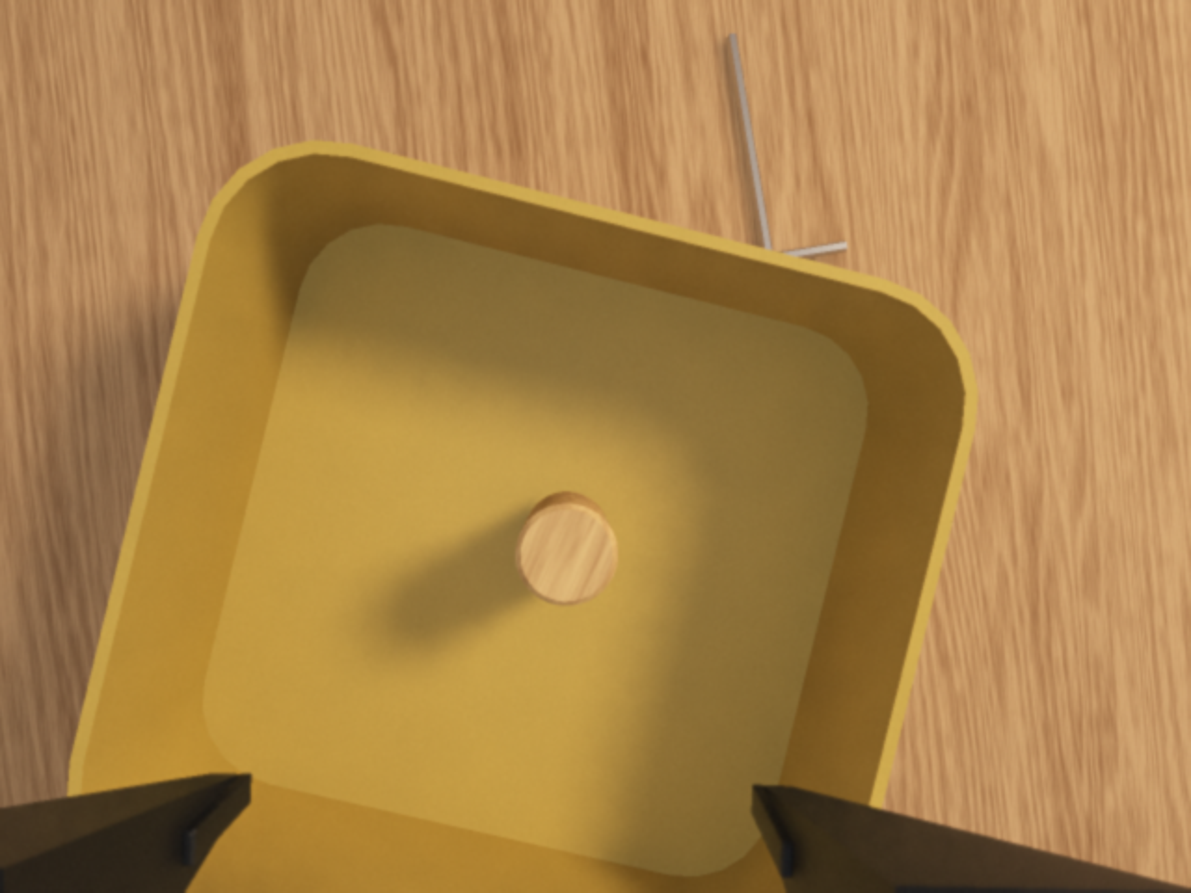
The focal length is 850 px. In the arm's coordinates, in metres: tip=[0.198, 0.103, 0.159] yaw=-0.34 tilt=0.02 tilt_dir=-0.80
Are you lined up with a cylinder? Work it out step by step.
Cylinder: at (566, 549)
Spot straight below the gripper: (537, 603)
Gap right in the image: about 0.009 m
Gap up in the image: about 0.025 m
Image right, in the arm's axes = (cos(yaw), sin(yaw)) = (cos(-0.34), sin(-0.34)) = (0.943, -0.333)
Image up, in the arm's axes = (-sin(yaw), cos(yaw)) = (0.333, 0.943)
Move = gap right * image right + gap up * image up = 0.009 * (0.943, -0.333) + 0.025 * (0.333, 0.943) = (0.017, 0.021) m
New position = tip + move = (0.198, 0.103) + (0.017, 0.021) = (0.215, 0.124) m
Length of the move = sqrt(0.017^2 + 0.021^2) = 0.027 m
Lined up (within 0.02 m)? 0.027 >= 0.02, so no
